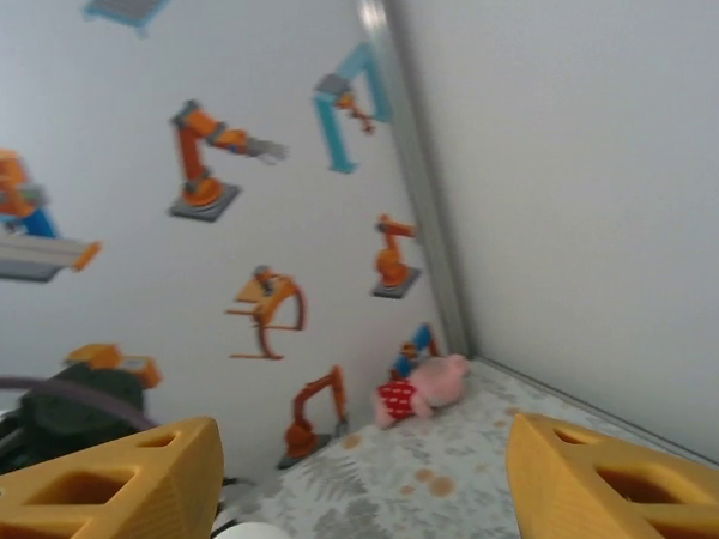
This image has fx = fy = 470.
Input: How far back is the point at (689, 42) relative to the point at (609, 531), as seen by the camera?
Output: 0.448 metres
Input: Between the point at (147, 392) and the point at (716, 65), which is nearer the lens?
Output: the point at (716, 65)
Input: I want to know how far the point at (6, 62) is from the point at (716, 65).
Output: 0.879 metres
